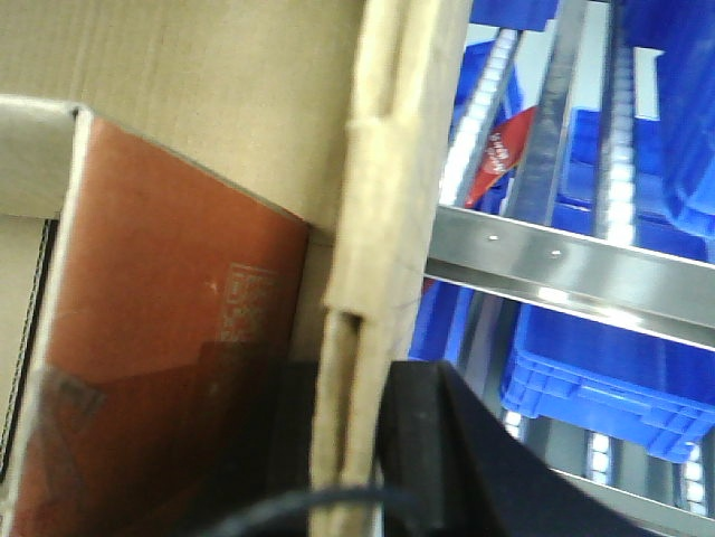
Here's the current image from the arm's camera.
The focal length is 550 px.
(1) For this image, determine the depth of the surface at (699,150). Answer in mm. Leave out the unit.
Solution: 457
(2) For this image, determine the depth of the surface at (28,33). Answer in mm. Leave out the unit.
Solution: 288
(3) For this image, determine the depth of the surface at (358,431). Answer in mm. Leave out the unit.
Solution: 81
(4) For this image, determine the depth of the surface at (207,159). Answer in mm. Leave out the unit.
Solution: 281
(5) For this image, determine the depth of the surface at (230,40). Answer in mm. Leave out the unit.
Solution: 286
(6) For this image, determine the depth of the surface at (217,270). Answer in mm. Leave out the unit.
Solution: 127
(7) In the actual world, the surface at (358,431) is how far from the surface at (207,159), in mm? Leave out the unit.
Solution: 226
